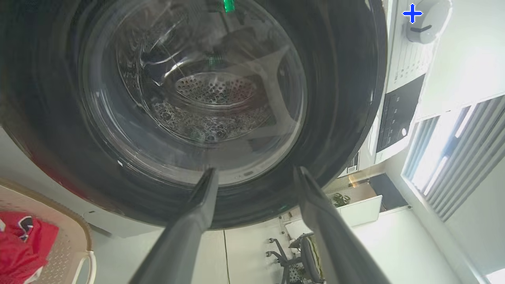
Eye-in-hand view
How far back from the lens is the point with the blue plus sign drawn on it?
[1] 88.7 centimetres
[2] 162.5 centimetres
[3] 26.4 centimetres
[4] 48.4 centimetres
3
